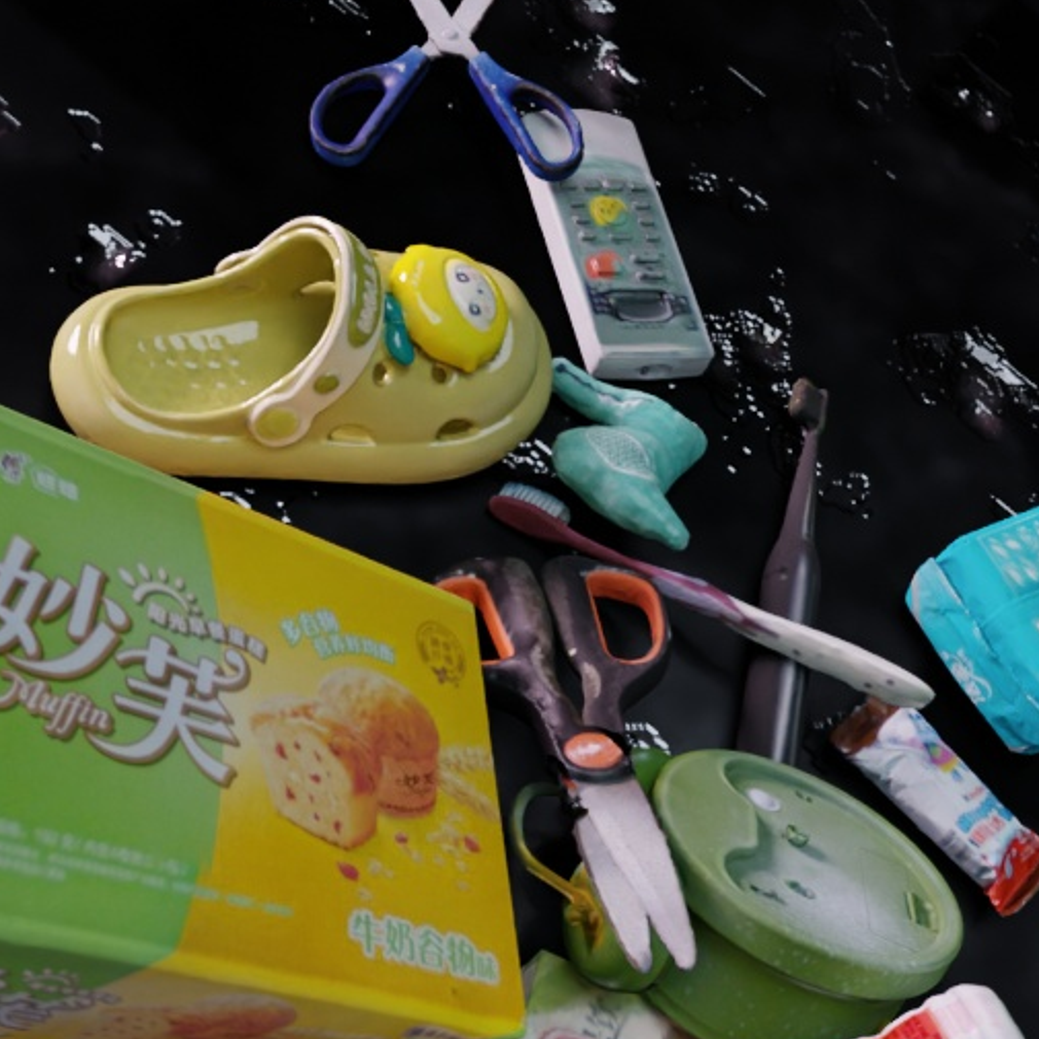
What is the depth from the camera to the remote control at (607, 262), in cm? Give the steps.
Opposite edges: (575, 110), (665, 379)
True size across the view ≈ 12.3 cm
Size in the image = sqrt((665 - 575)^2 + (379 - 110)^2) = 284 px
Focal length ≈ 1890 px
Distance = focal length * true size / size in the image = 1890 * 12.3 / 284 = 81.9 cm
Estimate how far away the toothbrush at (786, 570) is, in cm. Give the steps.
Opposite edges: (815, 385), (764, 757)
True size across the view ≈ 15.2 cm
Size in the image = sqrt((815 - 764)^2 + (757 - 385)^2) = 375 px
Distance = focal length * true size / size in the image = 1890 * 15.2 / 375 = 76.6 cm
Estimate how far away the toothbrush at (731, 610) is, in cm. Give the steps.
Opposite edges: (495, 495), (930, 700)
True size across the view ≈ 18.6 cm
Size in the image = sqrt((930 - 495)^2 + (700 - 495)^2) = 481 px
Distance = focal length * true size / size in the image = 1890 * 18.6 / 481 = 73.1 cm
